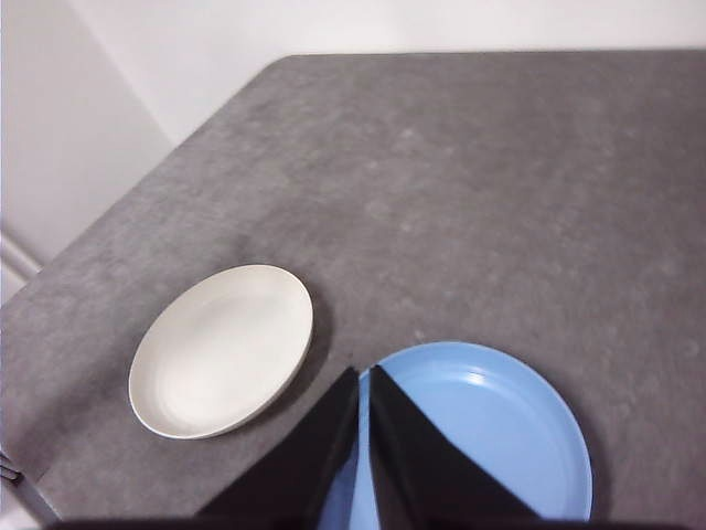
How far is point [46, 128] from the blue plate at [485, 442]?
130.1 cm
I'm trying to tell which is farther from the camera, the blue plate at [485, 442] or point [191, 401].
point [191, 401]
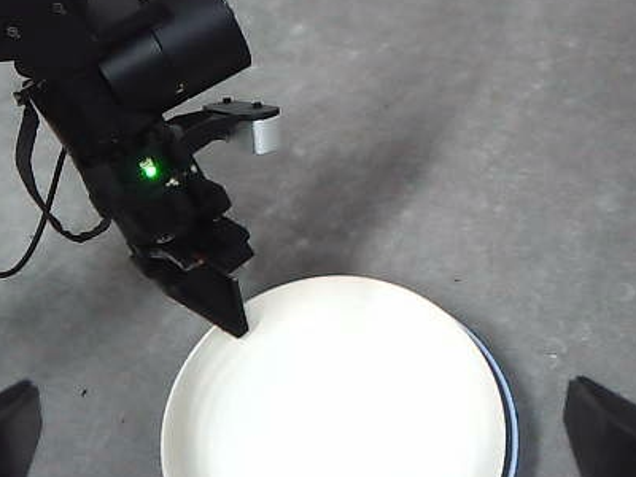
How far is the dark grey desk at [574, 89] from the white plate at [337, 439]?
35.5 cm
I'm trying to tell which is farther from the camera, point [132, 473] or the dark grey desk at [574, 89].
the dark grey desk at [574, 89]
